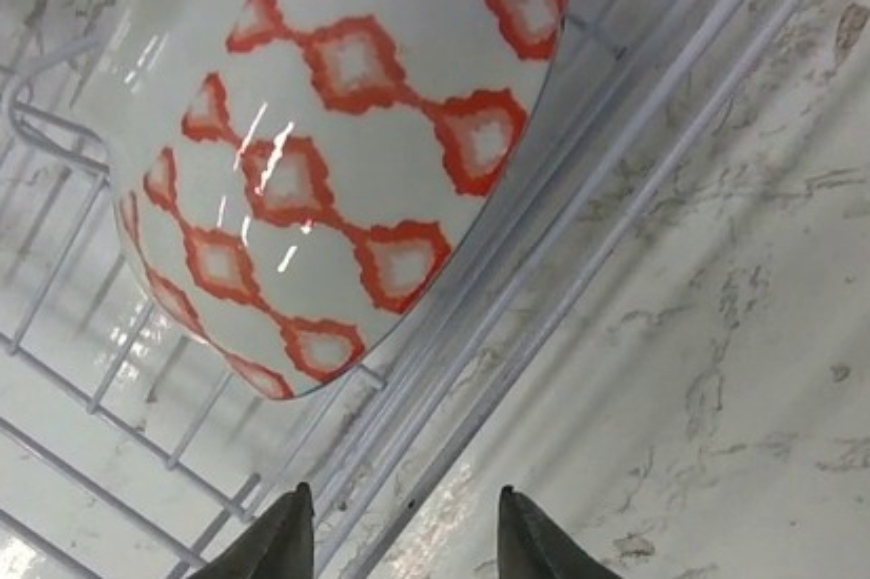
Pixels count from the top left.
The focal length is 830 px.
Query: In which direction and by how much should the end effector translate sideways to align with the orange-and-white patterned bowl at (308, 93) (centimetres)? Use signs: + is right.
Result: -1.4
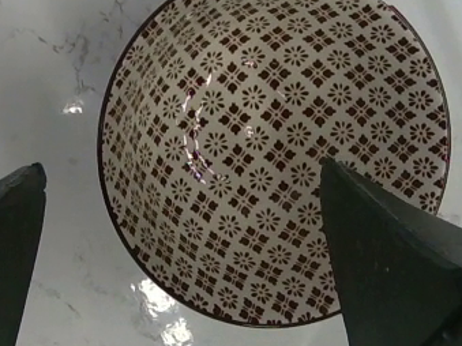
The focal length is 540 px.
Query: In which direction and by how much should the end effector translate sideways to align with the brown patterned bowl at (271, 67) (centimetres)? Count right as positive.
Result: 3.6
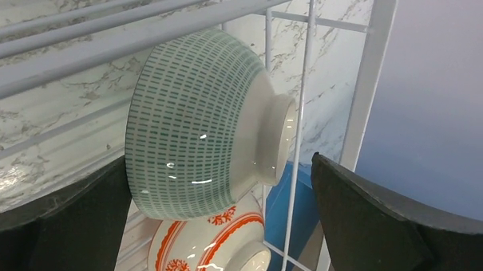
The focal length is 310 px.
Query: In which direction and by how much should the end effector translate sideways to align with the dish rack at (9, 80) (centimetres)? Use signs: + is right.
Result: -3.6
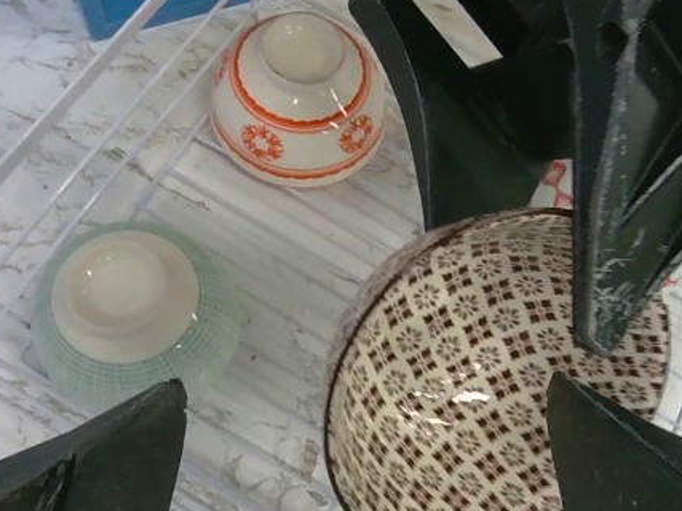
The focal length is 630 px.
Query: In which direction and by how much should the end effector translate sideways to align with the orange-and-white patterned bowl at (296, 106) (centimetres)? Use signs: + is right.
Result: -4.0
